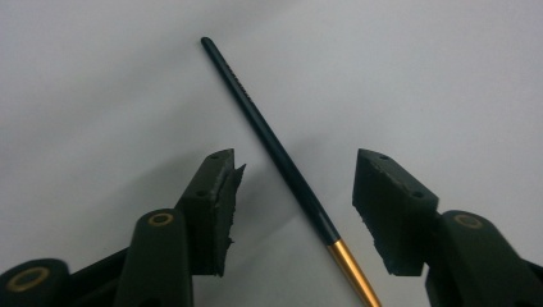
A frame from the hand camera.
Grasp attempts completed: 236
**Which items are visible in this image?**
A dark stick with a gold-coloured section, two black gripper jaws and a pale surface are visible.

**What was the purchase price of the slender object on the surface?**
The photo cannot show that.

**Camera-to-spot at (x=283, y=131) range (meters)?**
approximately 0.133 m

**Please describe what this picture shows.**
A slender dark stick with a gold-coloured metallic section lies on a plain pale surface between the two black jaws of a gripper.

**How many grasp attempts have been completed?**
236 grasp attempts.

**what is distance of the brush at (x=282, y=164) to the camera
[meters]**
approximately 0.128 m

